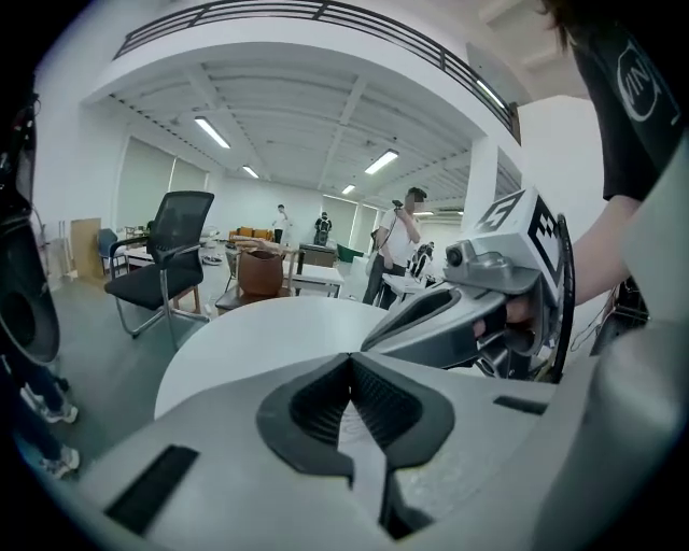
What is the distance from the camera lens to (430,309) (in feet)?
0.463

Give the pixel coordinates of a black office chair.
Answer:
(160, 254)

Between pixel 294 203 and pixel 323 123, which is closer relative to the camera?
pixel 323 123

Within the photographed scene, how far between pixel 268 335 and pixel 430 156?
3625mm

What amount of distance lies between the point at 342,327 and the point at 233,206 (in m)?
5.881

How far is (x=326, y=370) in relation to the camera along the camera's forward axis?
0.085 m

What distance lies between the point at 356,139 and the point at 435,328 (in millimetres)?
3471

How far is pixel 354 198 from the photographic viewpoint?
15.438 feet

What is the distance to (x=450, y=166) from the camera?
2.321 meters

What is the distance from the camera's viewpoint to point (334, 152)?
9.862 feet

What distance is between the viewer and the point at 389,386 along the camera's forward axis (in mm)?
70

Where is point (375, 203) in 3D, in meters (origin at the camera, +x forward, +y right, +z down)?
(4.740, 0.860, -2.125)

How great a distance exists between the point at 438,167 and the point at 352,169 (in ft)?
7.361

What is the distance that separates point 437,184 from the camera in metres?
3.489

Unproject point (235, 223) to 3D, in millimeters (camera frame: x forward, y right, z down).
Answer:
(4562, -3630, -1615)

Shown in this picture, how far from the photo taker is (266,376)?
7.3cm

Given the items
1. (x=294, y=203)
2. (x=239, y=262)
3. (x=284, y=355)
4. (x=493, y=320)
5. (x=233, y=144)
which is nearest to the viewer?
(x=493, y=320)

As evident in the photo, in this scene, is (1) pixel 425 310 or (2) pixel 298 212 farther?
(2) pixel 298 212
